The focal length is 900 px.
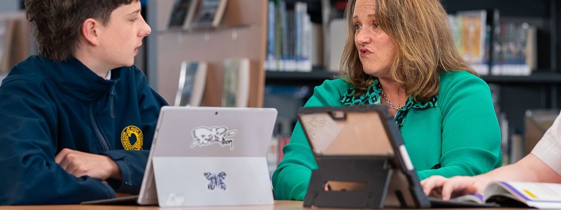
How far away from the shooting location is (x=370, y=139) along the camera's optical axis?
59.3 inches

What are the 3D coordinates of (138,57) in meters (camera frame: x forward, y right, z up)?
(4.92, -0.76, 0.26)

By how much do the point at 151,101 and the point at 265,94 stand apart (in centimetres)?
247

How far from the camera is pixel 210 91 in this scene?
14.2ft

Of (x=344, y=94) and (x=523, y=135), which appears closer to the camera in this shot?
(x=344, y=94)

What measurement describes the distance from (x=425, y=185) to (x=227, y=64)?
2.68 metres

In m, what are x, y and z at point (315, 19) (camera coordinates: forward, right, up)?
(4.64, 0.18, 0.44)

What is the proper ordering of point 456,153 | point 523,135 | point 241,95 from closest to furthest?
point 456,153 < point 241,95 < point 523,135

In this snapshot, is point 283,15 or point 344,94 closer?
point 344,94

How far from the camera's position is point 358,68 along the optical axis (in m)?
2.33

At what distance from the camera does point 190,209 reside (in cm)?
154

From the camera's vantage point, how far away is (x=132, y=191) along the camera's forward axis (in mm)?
1947

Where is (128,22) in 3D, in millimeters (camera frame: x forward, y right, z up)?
(2089, -349, 190)

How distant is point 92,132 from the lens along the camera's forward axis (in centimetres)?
205

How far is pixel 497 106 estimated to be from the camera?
5041 millimetres

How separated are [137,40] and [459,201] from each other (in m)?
0.92

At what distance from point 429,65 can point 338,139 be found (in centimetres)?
69

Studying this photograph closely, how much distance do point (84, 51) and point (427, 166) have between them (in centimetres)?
83

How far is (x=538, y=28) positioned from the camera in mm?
5100

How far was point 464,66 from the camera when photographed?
88.3 inches

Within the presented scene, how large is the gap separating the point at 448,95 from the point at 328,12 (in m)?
2.46

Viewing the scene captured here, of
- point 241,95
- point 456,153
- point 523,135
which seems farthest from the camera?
point 523,135

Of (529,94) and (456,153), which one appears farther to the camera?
(529,94)
